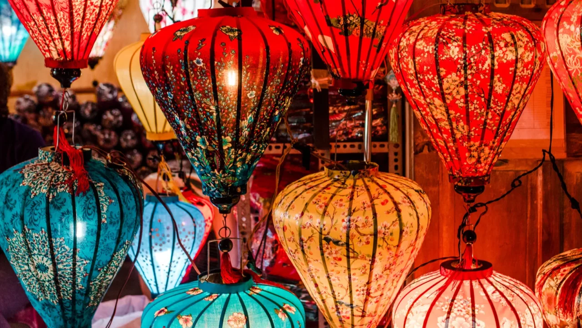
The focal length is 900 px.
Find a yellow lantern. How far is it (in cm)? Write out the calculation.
Position in the image: (141, 93)
Opposite edges: (124, 47), (160, 140)
Apparent span = sqrt((160 - 124)^2 + (140 - 47)^2) = 100 px
True span ≈ 25.9 cm
Distance from the camera = focal length * true span / apparent span = 900 * 25.9 / 100 = 233.1 cm
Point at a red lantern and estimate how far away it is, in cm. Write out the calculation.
Position in the image: (468, 84)
Opposite edges: (468, 4), (468, 200)
Apparent span = 200 - 4 = 196 px
True span ≈ 39.4 cm
Distance from the camera = focal length * true span / apparent span = 900 * 39.4 / 196 = 180.9 cm
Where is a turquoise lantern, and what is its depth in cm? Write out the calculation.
Position in the image: (225, 305)
Opposite edges: (146, 307), (302, 305)
Apparent span = sqrt((302 - 146)^2 + (307 - 305)^2) = 156 px
True span ≈ 30.8 cm
Distance from the camera = focal length * true span / apparent span = 900 * 30.8 / 156 = 177.7 cm
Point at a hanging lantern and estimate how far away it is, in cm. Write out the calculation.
Position in the image: (224, 91)
Opposite edges: (220, 212), (228, 8)
Apparent span = sqrt((228 - 220)^2 + (212 - 8)^2) = 204 px
True span ≈ 39.2 cm
Distance from the camera = focal length * true span / apparent span = 900 * 39.2 / 204 = 172.9 cm
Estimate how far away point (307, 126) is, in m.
2.708
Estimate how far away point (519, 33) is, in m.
1.782
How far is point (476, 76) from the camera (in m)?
1.769
